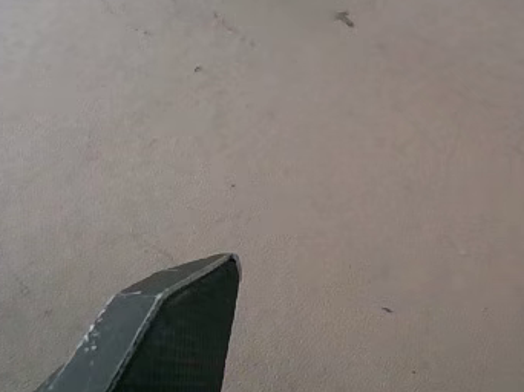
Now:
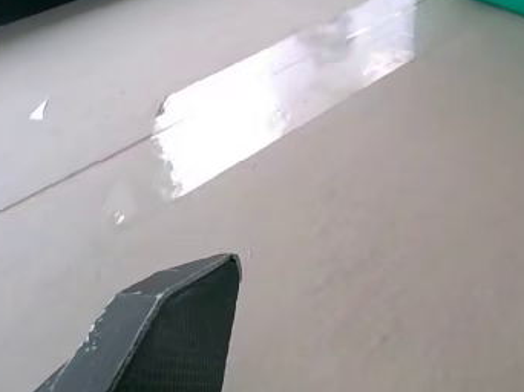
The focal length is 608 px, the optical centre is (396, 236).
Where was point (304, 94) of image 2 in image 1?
out of view
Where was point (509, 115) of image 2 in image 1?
out of view
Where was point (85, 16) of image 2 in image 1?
out of view
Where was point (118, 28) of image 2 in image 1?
out of view
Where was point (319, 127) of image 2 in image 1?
out of view
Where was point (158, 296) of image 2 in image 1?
on the gripper
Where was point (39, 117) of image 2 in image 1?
out of view
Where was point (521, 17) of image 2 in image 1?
out of view
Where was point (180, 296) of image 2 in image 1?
on the gripper
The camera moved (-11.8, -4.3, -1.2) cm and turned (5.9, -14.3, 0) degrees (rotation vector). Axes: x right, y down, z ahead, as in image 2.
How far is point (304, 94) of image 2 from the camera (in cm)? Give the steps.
In image 1: out of view, so can't triangulate
Depth ≈ 27.3 cm
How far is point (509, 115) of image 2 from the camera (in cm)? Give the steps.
In image 1: out of view, so can't triangulate
Depth ≈ 26.2 cm
